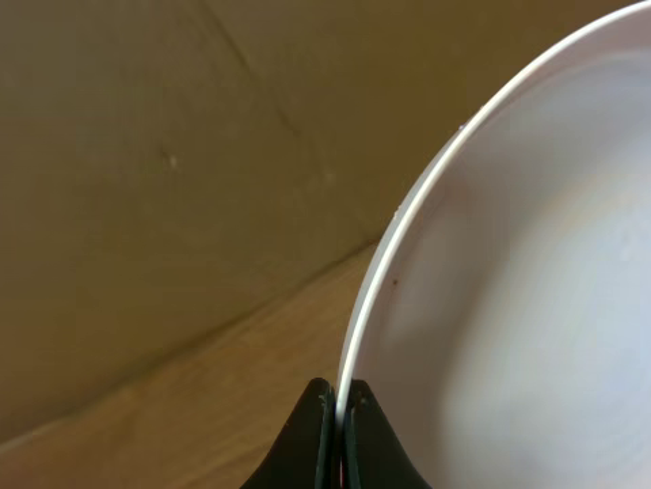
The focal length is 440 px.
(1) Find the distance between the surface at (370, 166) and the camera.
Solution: 43.9 cm
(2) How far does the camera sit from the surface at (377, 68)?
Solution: 37.0 cm
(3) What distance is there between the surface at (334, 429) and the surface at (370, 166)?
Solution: 38.1 cm
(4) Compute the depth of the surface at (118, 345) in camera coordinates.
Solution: 54.0 cm
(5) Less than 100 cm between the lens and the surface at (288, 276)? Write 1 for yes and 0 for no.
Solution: 1
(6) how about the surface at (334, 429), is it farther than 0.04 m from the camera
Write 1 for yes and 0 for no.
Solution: 1
